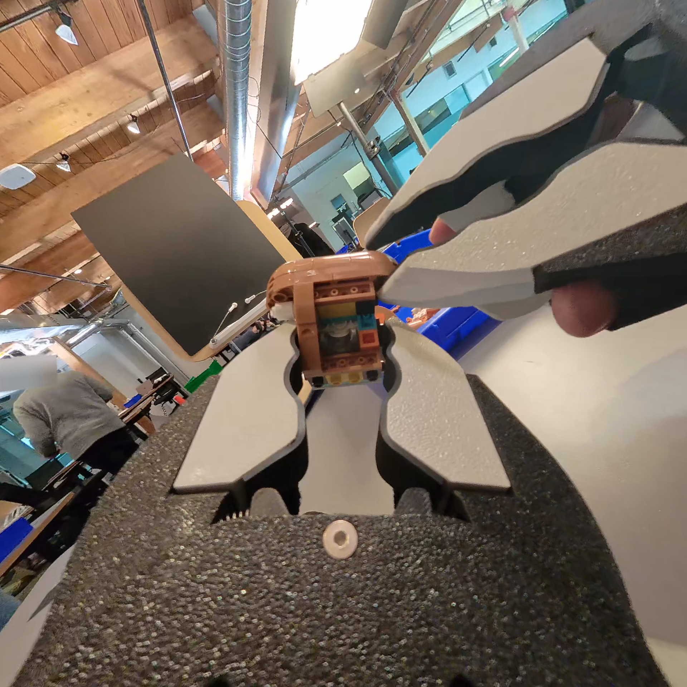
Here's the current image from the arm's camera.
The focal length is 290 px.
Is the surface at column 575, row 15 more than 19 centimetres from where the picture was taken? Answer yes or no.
No
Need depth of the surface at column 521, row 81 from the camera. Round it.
About 10 centimetres
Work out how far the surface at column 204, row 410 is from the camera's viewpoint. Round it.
About 8 centimetres
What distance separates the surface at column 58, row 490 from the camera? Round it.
About 307 centimetres
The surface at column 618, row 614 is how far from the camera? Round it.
About 4 centimetres
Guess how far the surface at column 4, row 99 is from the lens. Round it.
About 238 centimetres
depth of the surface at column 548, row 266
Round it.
About 8 centimetres
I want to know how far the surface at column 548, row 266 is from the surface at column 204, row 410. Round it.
About 10 centimetres
